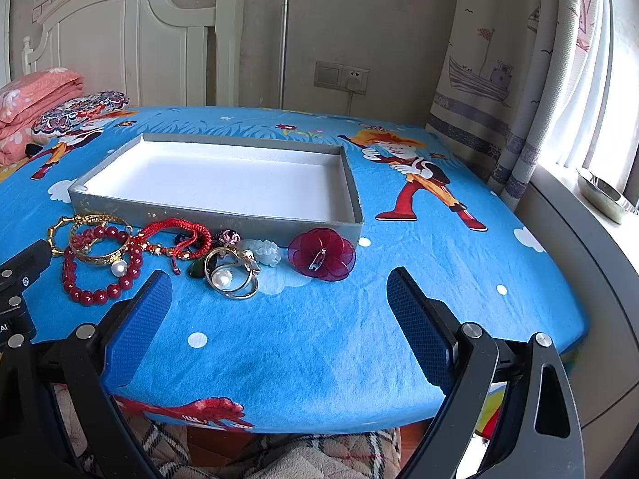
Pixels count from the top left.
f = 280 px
Q: Does the red flower brooch at <320, 253> measure wider than 0.021 m across? Reply YES or NO.
A: YES
Q: Say which is nearer to the lens: the red flower brooch at <320, 253> or the blue bedspread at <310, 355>. Tell me briefly.
A: The blue bedspread.
